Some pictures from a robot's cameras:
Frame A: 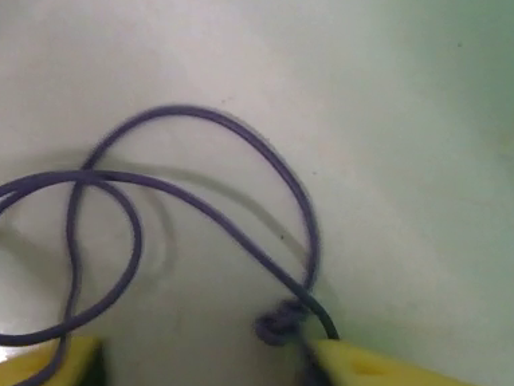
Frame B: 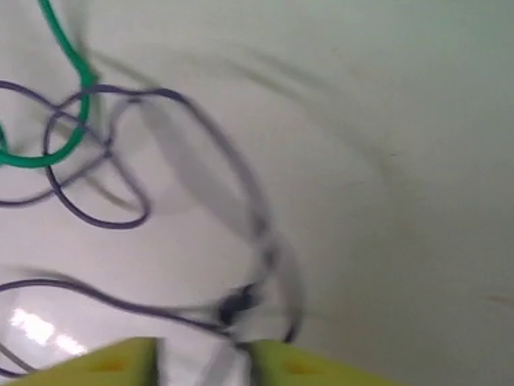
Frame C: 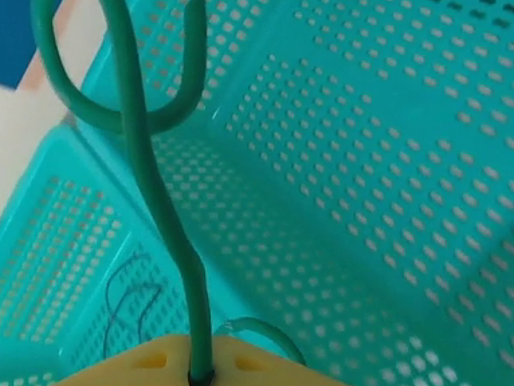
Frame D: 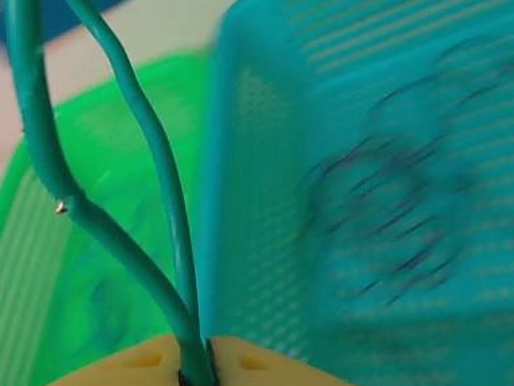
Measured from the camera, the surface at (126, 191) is 0.557 metres away.
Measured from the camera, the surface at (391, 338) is 0.346 metres away.
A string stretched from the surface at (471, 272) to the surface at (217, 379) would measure 0.301 metres.
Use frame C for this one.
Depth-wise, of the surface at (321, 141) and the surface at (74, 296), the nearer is the surface at (321, 141).
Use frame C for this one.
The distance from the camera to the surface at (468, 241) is 0.296 metres.
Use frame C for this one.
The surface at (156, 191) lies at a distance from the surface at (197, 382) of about 0.028 metres.
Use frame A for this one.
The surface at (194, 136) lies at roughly 0.097 metres from the camera.
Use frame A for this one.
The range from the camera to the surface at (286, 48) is 0.098 metres.
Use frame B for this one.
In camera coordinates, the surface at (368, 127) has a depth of 0.136 metres.
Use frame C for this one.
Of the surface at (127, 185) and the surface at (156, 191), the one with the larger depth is the surface at (127, 185).
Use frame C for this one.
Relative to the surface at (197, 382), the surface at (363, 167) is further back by 0.266 metres.
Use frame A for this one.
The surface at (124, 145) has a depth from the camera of 0.096 metres.
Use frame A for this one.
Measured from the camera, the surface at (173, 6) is 0.098 metres away.
